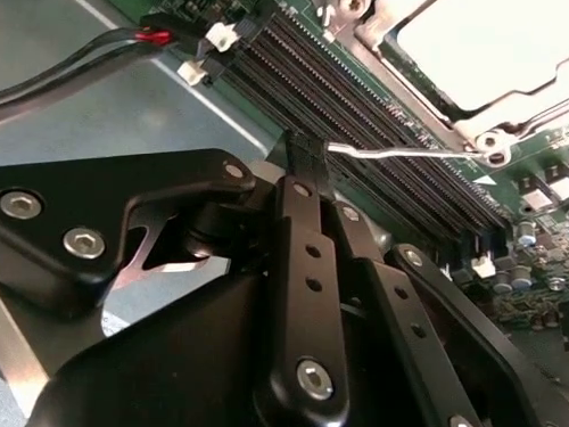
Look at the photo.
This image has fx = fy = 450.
closer to viewer the thin silver lever near (406, 153) vs the point at (217, 183):
The point at (217, 183).
the point at (13, 345) camera range:
2.6 inches.
the silver cover near (497, 31) z distance from camera:
5.1 inches.
the point at (401, 62) distance to camera:
5.9 inches.
the point at (472, 237) vs the point at (314, 89) farther:
The point at (472, 237).
